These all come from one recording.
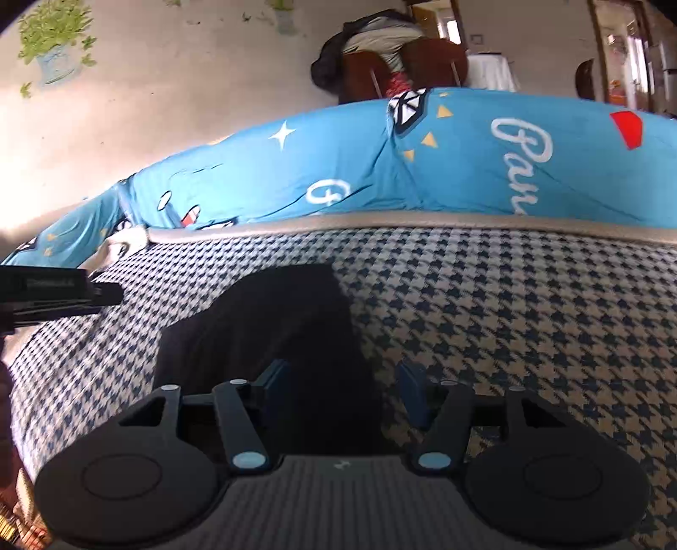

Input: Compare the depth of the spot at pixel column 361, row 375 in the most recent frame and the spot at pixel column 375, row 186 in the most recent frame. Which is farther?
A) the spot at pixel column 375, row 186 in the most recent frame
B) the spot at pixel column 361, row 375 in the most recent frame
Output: A)
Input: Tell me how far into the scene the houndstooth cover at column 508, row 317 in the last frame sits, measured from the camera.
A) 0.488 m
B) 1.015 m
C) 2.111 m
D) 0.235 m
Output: D)
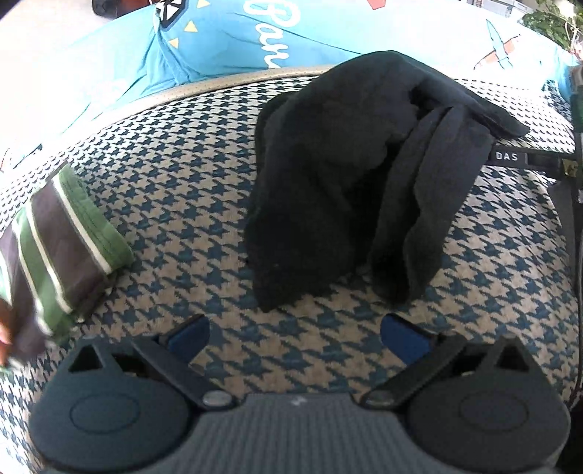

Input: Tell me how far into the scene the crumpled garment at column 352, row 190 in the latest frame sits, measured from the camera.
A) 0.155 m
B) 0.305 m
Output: A)
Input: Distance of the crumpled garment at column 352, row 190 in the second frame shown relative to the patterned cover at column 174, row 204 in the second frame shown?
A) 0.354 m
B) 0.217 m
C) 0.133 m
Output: C)
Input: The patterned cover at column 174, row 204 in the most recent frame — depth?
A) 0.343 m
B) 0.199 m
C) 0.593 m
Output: B)
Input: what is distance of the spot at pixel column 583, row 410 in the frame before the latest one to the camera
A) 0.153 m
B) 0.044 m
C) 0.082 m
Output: A)
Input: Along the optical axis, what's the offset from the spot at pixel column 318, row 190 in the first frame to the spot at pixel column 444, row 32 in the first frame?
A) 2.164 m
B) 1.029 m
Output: A)
